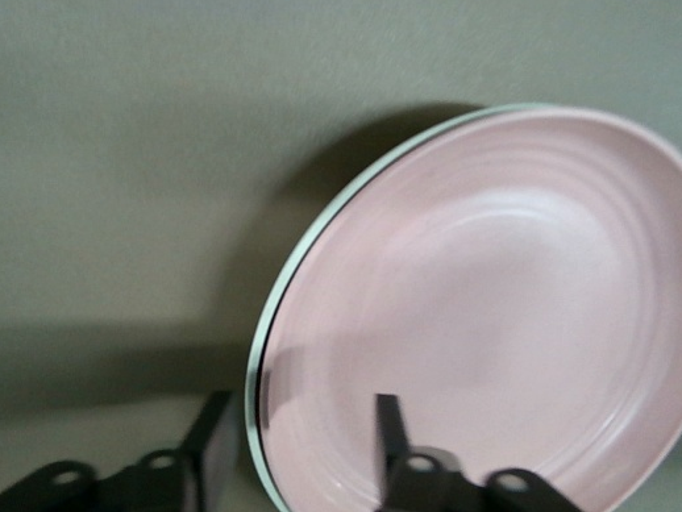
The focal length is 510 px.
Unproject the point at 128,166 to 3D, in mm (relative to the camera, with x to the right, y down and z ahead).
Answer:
(-64, -27, 152)

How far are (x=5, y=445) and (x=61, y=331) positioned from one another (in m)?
0.044

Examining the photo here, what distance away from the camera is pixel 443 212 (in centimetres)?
16.8

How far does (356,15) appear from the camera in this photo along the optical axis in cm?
16.2

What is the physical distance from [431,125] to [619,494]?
0.166 metres

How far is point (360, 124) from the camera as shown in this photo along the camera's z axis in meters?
0.173

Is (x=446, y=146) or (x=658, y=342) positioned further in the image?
(x=658, y=342)

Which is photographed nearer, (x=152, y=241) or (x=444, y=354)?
(x=152, y=241)

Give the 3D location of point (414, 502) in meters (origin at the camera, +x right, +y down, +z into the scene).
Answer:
(0.014, 0.048, 0.100)

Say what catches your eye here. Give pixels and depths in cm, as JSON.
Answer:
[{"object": "pastel pink plate", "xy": [504, 332], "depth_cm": 19.3}]

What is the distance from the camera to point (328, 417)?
0.596ft

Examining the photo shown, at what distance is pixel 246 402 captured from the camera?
173mm

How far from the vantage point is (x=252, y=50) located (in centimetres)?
15.4

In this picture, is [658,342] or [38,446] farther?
[658,342]

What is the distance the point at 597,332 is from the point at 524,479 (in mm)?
112

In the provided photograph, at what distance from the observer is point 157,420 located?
18.1cm

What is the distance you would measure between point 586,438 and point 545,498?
4.89 inches

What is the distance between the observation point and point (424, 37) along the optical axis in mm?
172
